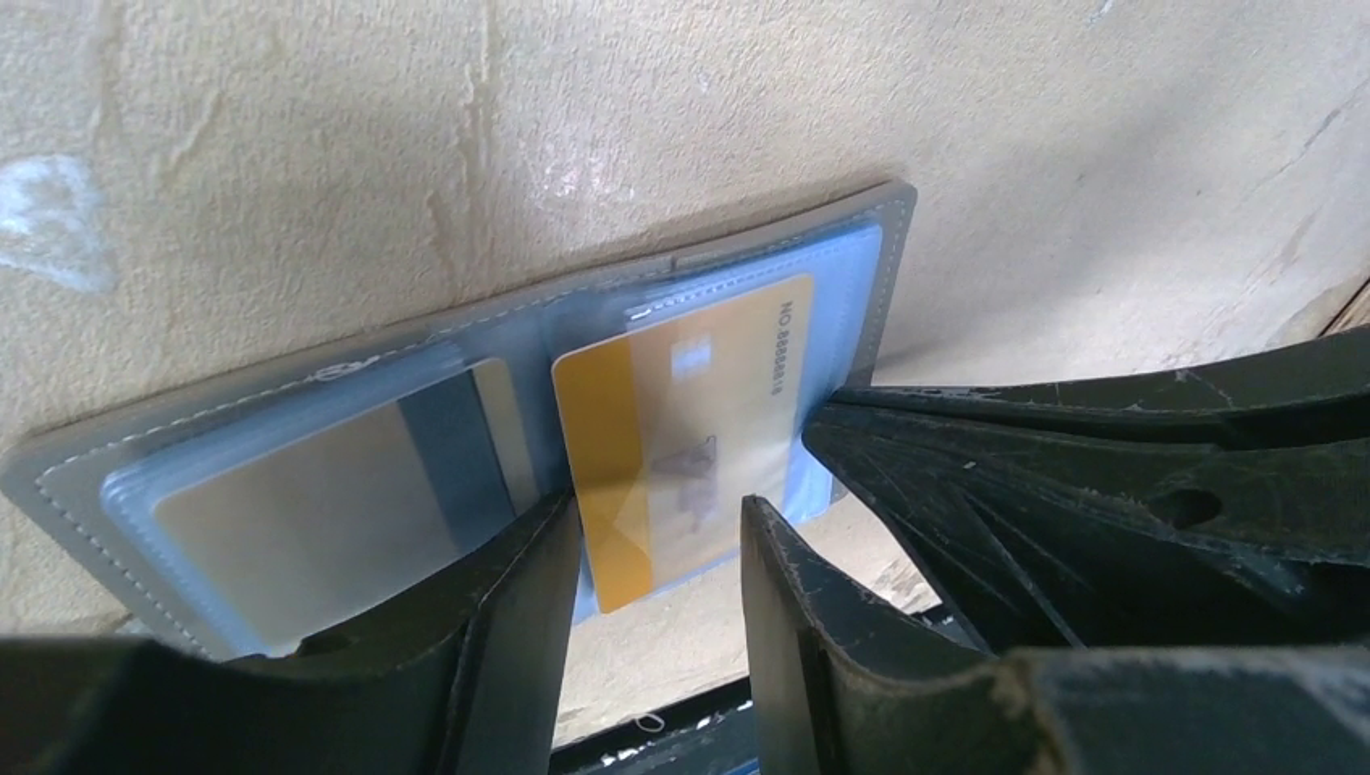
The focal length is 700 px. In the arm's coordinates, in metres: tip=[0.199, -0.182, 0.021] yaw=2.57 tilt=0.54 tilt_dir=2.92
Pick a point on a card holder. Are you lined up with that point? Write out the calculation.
Card holder: at (107, 480)
Spot straight below the gripper: (643, 485)
Offset right in the image ~ -0.084 m
Offset up in the image ~ 0.035 m
Image right, in the arm's axes = (cos(yaw), sin(yaw)) = (cos(2.57), sin(2.57)) = (-0.841, 0.541)
Image up, in the arm's axes = (-sin(yaw), cos(yaw)) = (-0.541, -0.841)
Move = offset right * image right + offset up * image up = -0.084 * (-0.841, 0.541) + 0.035 * (-0.541, -0.841) = (0.052, -0.075) m
New position = tip + move = (0.199, -0.182) + (0.052, -0.075) = (0.251, -0.257) m
Length of the move = sqrt(0.052**2 + (-0.075)**2) = 0.091 m
Lined up (within 0.02 m)? 0.091 >= 0.02, so no
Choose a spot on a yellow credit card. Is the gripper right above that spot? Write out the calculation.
Yellow credit card: at (677, 394)
Spot straight below the gripper: (643, 485)
Offset right in the image ~ 0.008 m
Offset up in the image ~ 0.022 m
Image right, in the arm's axes = (cos(yaw), sin(yaw)) = (cos(2.57), sin(2.57)) = (-0.841, 0.541)
Image up, in the arm's axes = (-sin(yaw), cos(yaw)) = (-0.541, -0.841)
Move = offset right * image right + offset up * image up = 0.008 * (-0.841, 0.541) + 0.022 * (-0.541, -0.841) = (-0.019, -0.014) m
New position = tip + move = (0.199, -0.182) + (-0.019, -0.014) = (0.180, -0.196) m
Length of the move = sqrt((-0.019)**2 + (-0.014)**2) = 0.024 m
Lined up (within 0.02 m)? 0.024 >= 0.02, so no
